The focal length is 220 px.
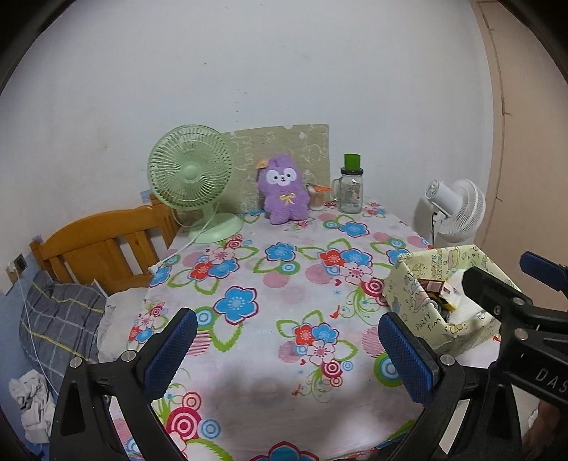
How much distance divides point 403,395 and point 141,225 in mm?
867

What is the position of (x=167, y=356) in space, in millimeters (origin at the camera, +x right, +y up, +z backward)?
(-51, -46, -74)

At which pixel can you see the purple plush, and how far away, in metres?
(283, 190), 0.633 metres

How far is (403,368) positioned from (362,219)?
61.3 centimetres

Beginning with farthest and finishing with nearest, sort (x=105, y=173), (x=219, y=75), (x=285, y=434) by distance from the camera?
(x=105, y=173) > (x=219, y=75) > (x=285, y=434)

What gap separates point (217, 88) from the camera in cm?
53.3

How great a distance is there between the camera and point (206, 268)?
1.614ft

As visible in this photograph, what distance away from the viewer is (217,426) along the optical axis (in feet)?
0.645

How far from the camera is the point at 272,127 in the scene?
2.105 ft

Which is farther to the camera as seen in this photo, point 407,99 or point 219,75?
point 407,99

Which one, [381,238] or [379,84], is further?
[379,84]

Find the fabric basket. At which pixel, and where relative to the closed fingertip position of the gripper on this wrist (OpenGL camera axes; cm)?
(422, 312), offset (17.2, -4.7, -9.7)

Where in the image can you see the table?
(284,305)

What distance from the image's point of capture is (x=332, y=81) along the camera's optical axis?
1.892 ft

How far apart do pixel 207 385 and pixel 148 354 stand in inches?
9.57

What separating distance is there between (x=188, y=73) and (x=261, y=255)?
2.080 feet

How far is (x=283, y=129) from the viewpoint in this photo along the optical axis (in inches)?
25.60

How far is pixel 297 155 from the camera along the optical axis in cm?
70.5

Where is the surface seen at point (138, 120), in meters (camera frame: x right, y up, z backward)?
(-0.500, 0.432, -0.515)

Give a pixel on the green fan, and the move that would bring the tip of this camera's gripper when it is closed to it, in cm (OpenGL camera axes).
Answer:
(192, 177), offset (-21.8, 19.7, -32.5)

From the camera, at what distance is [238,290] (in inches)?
16.57

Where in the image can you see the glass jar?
[350,190]
